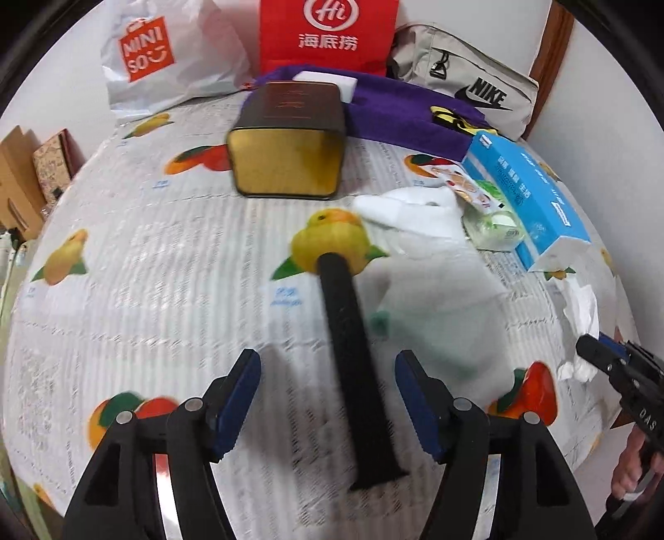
Q1. Depth of the surface at column 141, row 134 from the viewer?
(A) 507 millimeters (B) 110 millimeters (C) 1089 millimeters (D) 237 millimeters
A1. D

Q2. Estimate how far from the lens the surface at column 178, row 128 is.
(A) 241 millimeters (B) 137 millimeters
A2. A

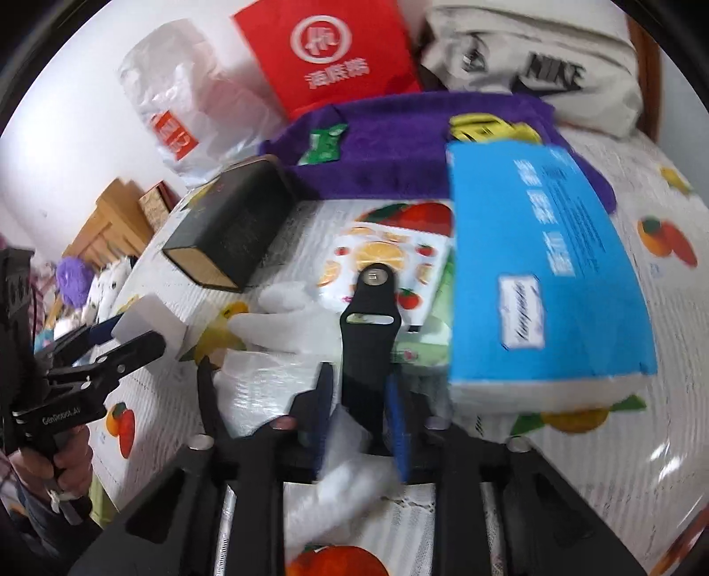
Q3. Depth of the surface at column 379, row 122 from the viewer?
(A) 218 millimeters (B) 328 millimeters (C) 144 millimeters (D) 494 millimeters
A3. B

Q4. Estimate how far from the lens the surface at column 484, row 463 is.
(A) 63 millimeters (B) 33 millimeters
A4. A

